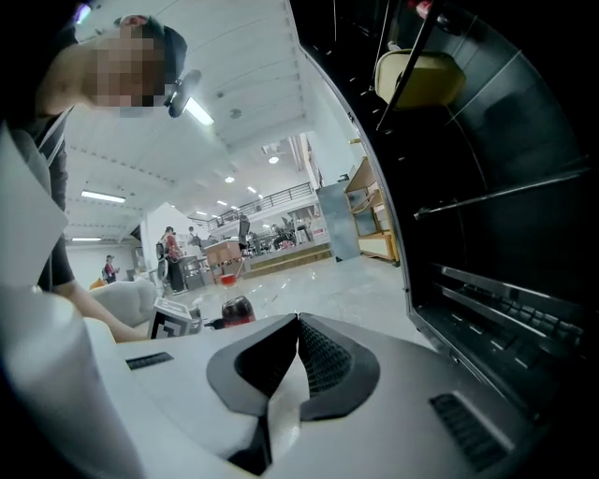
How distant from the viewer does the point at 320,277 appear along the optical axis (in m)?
1.08

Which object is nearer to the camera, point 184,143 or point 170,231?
point 184,143

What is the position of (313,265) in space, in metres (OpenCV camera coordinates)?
(0.174, 0.299, 1.742)

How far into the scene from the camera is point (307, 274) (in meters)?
1.31

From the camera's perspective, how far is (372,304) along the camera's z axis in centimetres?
45.3

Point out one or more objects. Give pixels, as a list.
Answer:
- yellow container (416, 77)

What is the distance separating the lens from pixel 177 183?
2.98m

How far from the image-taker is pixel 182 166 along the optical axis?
2597 millimetres

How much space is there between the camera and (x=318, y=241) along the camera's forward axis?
7.917 feet

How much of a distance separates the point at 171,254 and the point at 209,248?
1.01 meters

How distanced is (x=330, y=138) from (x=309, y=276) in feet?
6.89

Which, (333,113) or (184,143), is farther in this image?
(184,143)

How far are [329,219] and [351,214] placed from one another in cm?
22.8

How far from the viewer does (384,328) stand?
30.8cm

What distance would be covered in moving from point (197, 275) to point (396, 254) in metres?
3.83

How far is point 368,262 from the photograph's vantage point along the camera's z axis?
1.05 meters

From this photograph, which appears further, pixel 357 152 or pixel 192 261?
pixel 192 261

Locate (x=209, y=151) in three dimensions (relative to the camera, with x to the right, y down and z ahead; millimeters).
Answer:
(-2054, -2067, 2578)
